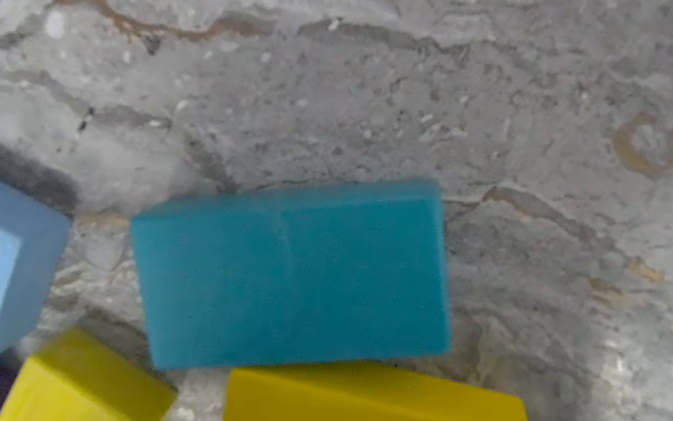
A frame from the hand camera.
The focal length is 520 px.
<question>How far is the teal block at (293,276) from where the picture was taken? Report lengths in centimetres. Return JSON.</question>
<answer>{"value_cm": 10.1}</answer>
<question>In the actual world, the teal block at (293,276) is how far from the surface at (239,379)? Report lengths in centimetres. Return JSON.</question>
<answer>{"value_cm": 2.3}</answer>
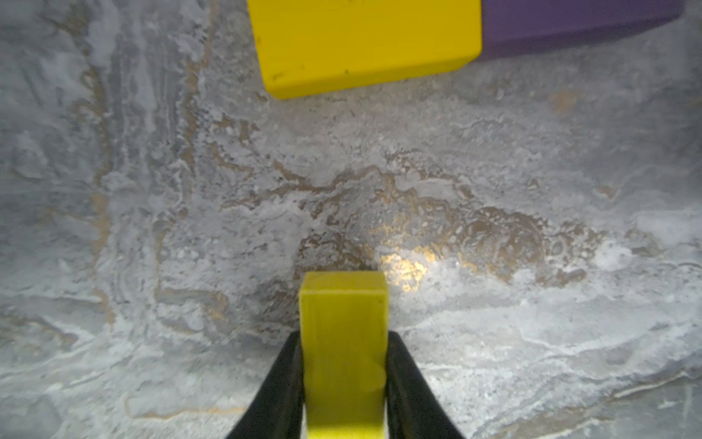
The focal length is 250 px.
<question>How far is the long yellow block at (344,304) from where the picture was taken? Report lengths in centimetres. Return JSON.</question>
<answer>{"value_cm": 7.6}</answer>
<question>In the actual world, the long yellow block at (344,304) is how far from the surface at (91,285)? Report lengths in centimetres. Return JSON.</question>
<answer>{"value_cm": 8.8}</answer>
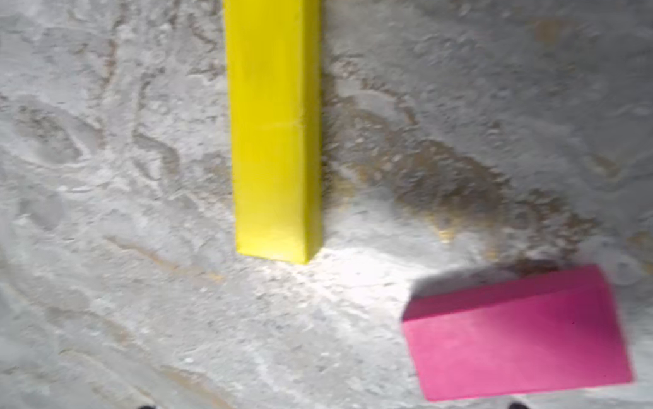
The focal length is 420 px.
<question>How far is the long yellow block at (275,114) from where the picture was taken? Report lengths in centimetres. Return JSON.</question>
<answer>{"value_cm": 14.0}</answer>
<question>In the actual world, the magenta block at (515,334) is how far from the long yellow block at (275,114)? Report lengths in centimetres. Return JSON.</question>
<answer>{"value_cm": 9.8}</answer>
